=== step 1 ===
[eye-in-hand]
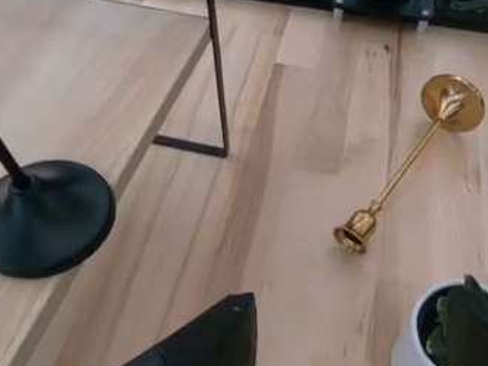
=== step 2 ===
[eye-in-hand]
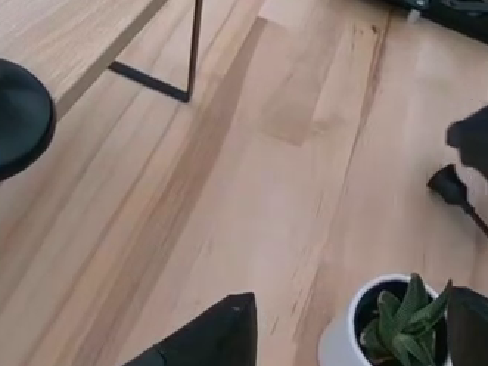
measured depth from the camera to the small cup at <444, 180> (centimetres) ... 44.8
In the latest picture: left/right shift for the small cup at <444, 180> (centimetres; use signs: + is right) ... 11.3
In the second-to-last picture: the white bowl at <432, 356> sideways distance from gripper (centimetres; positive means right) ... 6.5
